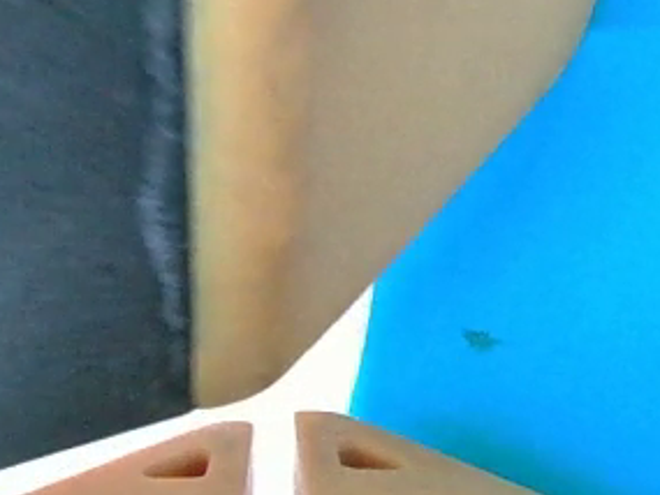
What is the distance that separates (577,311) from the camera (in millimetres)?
82

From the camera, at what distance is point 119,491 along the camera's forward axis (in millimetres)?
76

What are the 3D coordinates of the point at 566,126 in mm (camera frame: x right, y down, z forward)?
(19, -10, 75)

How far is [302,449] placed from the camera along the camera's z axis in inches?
3.39

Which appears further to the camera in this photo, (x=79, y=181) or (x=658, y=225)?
(x=658, y=225)

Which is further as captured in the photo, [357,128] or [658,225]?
[658,225]

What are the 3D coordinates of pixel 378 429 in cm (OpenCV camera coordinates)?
(0.4, 1.7, 8.9)

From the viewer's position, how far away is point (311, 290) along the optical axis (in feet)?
0.173

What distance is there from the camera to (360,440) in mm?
87

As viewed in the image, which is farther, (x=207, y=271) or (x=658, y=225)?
(x=658, y=225)

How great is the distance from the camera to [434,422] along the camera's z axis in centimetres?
9.6

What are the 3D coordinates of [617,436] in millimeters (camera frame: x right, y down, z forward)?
(25, 16, 85)

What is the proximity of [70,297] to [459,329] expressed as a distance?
0.051 m

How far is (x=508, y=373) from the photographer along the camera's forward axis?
8.9 centimetres

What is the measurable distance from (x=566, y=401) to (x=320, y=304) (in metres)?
0.040

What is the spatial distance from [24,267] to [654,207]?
0.050 metres

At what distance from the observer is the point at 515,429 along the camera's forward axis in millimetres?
91

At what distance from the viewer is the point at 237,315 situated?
0.050 meters

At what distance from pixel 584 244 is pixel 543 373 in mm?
14
